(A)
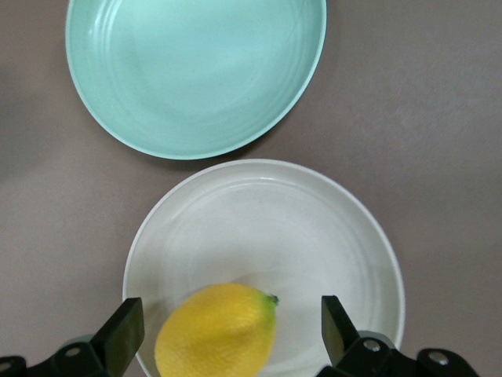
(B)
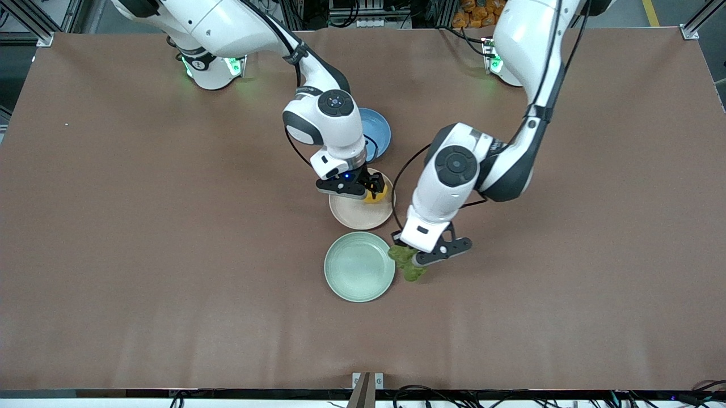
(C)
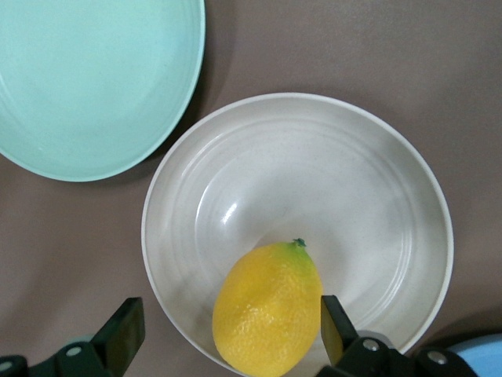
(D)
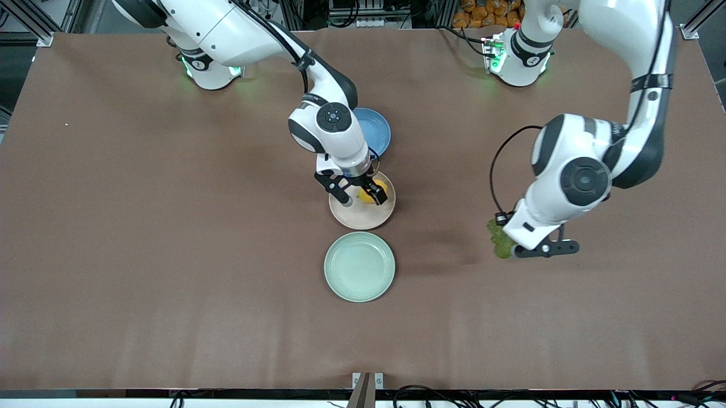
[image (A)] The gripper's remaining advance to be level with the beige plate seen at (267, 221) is seven centimetres.
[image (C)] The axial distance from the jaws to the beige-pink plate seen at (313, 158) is four centimetres.
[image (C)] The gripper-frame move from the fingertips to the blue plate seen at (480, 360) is fifteen centimetres to the right, four centimetres down and one centimetre forward.
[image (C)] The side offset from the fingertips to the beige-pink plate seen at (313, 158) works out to five centimetres to the right.
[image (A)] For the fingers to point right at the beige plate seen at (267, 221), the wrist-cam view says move up.
